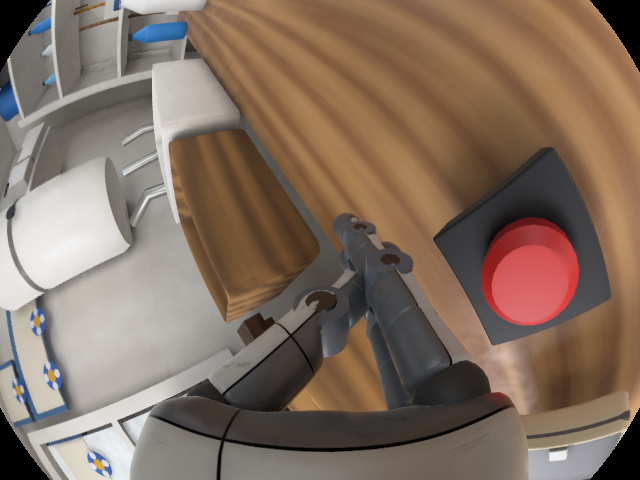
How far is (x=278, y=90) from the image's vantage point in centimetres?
25.1

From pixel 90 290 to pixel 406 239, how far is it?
4.288ft

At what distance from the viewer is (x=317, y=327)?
0.064 meters

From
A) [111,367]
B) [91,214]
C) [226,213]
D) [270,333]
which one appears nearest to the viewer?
[270,333]

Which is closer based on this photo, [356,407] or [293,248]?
[356,407]

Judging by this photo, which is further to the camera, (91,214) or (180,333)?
(180,333)

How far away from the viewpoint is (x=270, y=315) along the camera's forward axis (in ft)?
3.300

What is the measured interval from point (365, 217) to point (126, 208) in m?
1.312

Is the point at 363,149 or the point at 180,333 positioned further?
the point at 180,333

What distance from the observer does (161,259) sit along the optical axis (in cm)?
88.3

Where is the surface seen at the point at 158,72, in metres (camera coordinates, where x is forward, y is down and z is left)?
(0.306, -0.402, 0.387)

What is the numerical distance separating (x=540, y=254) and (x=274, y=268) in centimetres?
24.4

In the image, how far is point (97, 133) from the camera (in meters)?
0.929

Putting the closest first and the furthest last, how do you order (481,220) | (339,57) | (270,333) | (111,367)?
(270,333) < (481,220) < (339,57) < (111,367)

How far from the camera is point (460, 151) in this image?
131 mm

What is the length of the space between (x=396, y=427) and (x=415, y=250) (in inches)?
7.42

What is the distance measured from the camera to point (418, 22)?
99 millimetres

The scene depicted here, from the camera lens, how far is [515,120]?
89mm

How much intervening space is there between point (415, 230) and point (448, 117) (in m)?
0.104

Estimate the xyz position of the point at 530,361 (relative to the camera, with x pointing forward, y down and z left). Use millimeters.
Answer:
(116, 119, -206)

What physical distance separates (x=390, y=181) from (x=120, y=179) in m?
1.548

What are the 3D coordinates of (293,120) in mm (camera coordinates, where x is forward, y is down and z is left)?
(253, -156, 35)

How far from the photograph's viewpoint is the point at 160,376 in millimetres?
636
